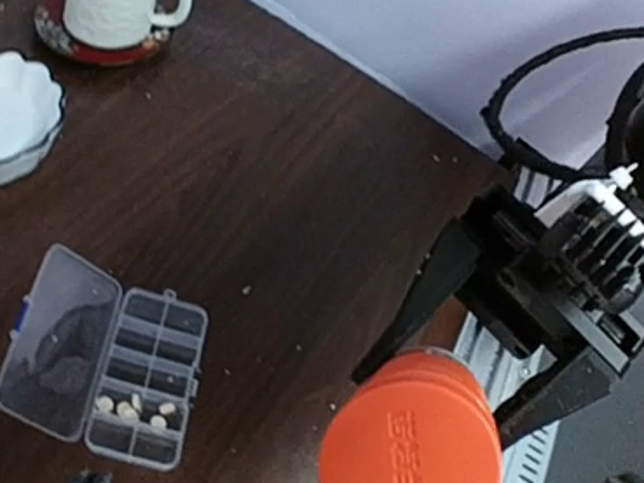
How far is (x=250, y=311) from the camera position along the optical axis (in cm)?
47.4

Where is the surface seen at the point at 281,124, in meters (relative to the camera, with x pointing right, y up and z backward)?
(-0.043, 0.124, -0.615)

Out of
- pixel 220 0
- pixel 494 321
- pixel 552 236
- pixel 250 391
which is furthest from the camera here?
pixel 220 0

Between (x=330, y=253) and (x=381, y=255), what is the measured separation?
0.05 metres

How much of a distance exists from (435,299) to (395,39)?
59.3cm

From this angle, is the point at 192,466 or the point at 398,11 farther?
the point at 398,11

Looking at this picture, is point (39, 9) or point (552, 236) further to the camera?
point (39, 9)

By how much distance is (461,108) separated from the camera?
76.7cm

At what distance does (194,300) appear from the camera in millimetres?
460

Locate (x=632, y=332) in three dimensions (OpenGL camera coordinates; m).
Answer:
(0.133, -0.041, -0.228)

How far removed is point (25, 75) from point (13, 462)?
336 mm

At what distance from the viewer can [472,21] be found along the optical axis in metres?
0.68

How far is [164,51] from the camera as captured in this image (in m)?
0.62

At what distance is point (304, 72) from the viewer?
2.235ft

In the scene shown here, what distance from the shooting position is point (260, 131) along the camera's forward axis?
1.956 feet

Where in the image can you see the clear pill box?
(112,356)

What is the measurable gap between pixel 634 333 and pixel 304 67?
0.55 m

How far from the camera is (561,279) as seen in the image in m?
0.23
